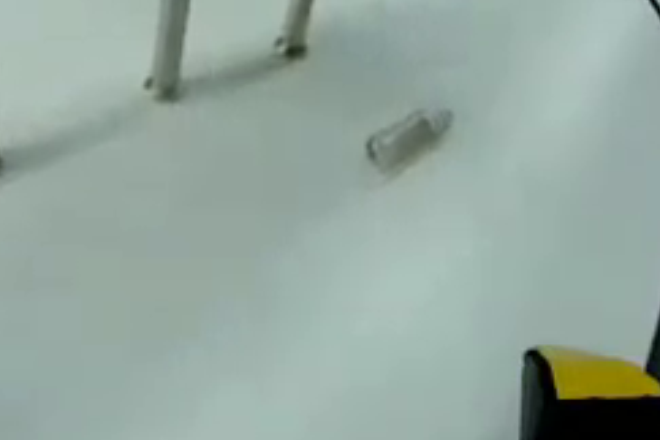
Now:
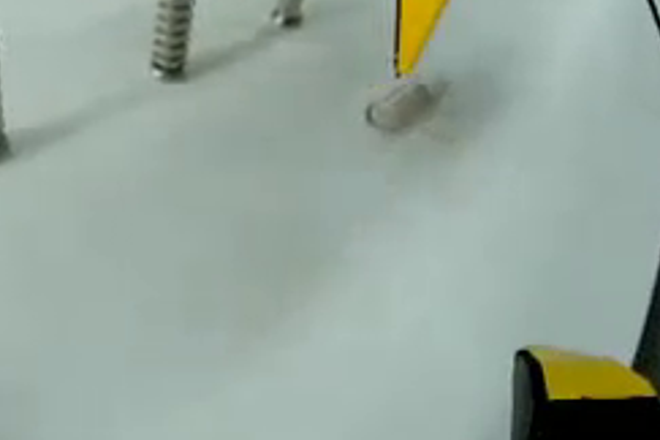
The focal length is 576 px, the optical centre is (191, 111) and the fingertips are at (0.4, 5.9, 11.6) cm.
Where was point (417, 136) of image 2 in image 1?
[418, 168]
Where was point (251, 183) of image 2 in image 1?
[246, 209]
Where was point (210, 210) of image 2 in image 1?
[203, 234]
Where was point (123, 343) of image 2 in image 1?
[112, 363]
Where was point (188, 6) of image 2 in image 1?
[183, 25]
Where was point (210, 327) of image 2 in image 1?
[200, 350]
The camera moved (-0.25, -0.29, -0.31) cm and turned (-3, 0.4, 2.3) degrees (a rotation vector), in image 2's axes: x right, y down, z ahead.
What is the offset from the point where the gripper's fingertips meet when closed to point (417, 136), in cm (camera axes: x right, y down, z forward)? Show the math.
Match in image 1: (418, 168)
Lens distortion: too large to triangulate
Depth by eye ≈ 24.3 cm
Right of the camera ≈ 10.1 cm
Down from the camera ≈ 1.1 cm
From the fingertips = (right, down, depth) - fingertips = (10.1, 1.1, 24.3) - (0.4, 5.9, 11.6) = (9.7, -4.8, 12.7) cm
Would the fingertips close on that exact spot? no
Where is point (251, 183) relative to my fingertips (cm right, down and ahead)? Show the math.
Match in image 1: (246, 209)
Lens distortion: small
Corrected for the turn = (246, 209) rotated by (3, -0.4, -2.3) degrees = (245, 176)
Disparity in y = 176 - 183 = -7 px, too small to triangulate
Depth by eye ≈ 21.1 cm
Right of the camera = (x - centre x) × depth / focal length = (251 - 191) × 21.1 / 576 = 2.2 cm
Down from the camera = (y - centre y) × depth / focal length = (183 - 111) × 21.1 / 576 = 2.6 cm
From the fingertips = (right, down, depth) - fingertips = (2.2, 2.6, 21.1) - (0.4, 5.9, 11.6) = (1.8, -3.3, 9.5) cm
Would the fingertips close on that exact spot? no
